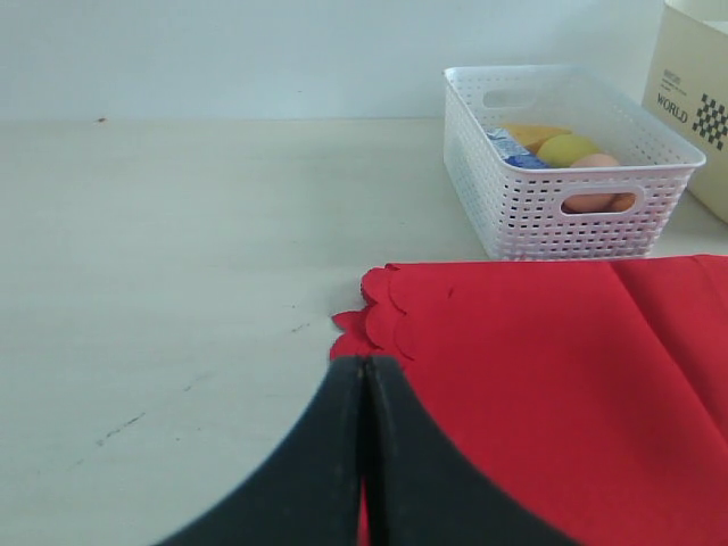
what is distance of point <552, 76> to the camera
Use m. Digits only.
0.557

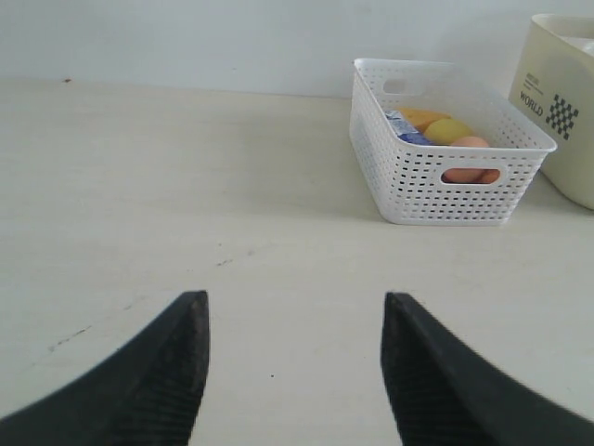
what is distance of point <488, 258> to the camera
Use m. Digits only.
0.405

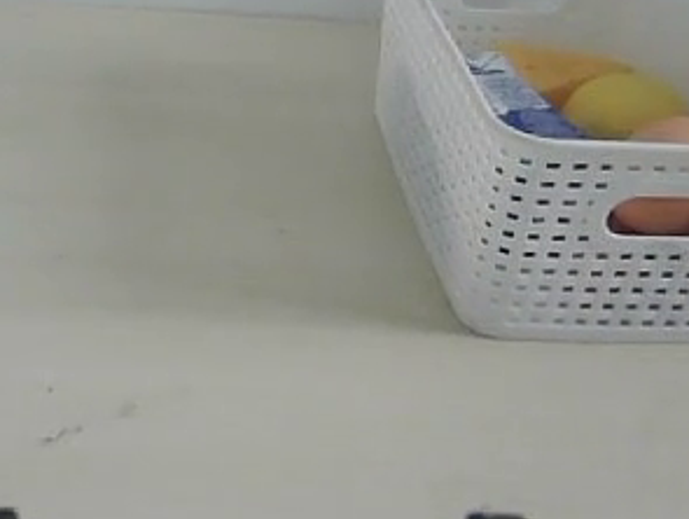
what is distance of point <337, 66> to the camera
Use m. Digits only.
0.623

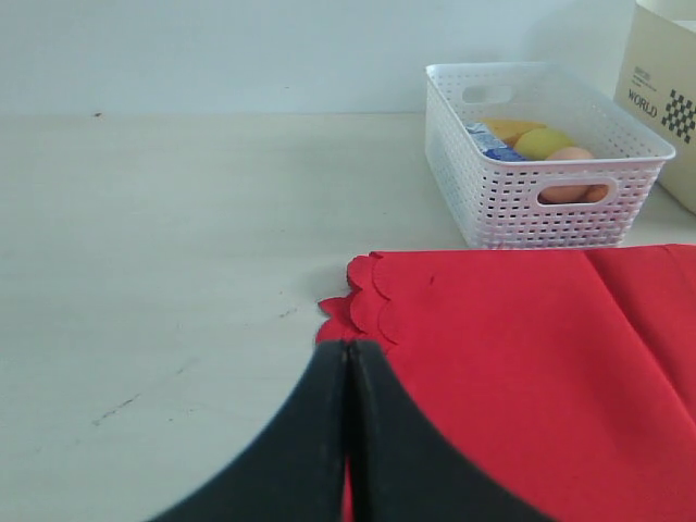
what is distance of point <389, 373> to the camera
Use m. Digits only.
0.099

